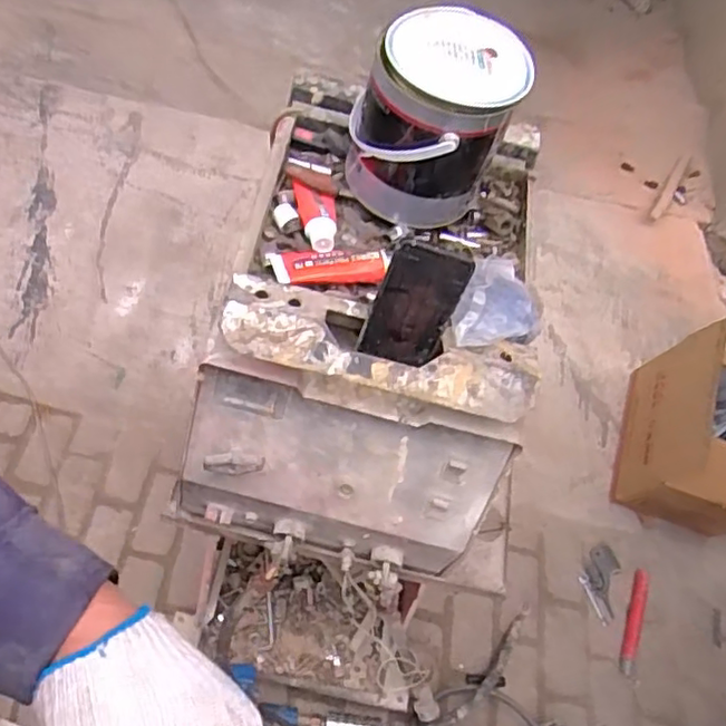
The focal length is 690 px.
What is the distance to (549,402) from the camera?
174.9cm

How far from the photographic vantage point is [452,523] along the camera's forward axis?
792 mm

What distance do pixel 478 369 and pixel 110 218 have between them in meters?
1.382

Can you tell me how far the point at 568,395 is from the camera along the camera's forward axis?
1764 mm

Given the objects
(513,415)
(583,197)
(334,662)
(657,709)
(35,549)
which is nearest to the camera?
(35,549)

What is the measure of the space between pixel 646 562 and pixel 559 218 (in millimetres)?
897

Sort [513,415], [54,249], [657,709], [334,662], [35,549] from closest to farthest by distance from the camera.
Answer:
[35,549]
[513,415]
[334,662]
[657,709]
[54,249]

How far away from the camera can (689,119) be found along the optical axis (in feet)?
7.112

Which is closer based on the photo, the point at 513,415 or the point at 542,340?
the point at 513,415

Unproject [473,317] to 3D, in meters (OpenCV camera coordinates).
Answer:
(0.109, -0.045, 0.705)

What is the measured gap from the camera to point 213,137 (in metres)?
1.886

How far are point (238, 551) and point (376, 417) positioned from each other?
27.76 inches

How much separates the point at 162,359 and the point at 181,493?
0.881 metres

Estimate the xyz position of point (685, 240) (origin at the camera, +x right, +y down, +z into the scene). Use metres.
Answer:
(0.855, -0.324, 1.949)

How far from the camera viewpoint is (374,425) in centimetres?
74.6

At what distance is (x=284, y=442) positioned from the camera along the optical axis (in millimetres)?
760

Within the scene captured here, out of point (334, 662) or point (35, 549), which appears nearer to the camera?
point (35, 549)

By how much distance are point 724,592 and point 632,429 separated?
0.412 meters

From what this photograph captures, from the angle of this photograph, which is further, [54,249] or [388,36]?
[54,249]

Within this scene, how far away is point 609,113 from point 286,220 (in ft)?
5.573

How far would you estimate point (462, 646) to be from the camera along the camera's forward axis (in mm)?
1437

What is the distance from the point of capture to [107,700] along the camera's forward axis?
276 mm

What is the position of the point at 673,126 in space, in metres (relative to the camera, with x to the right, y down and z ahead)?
(0.899, -0.687, 2.146)
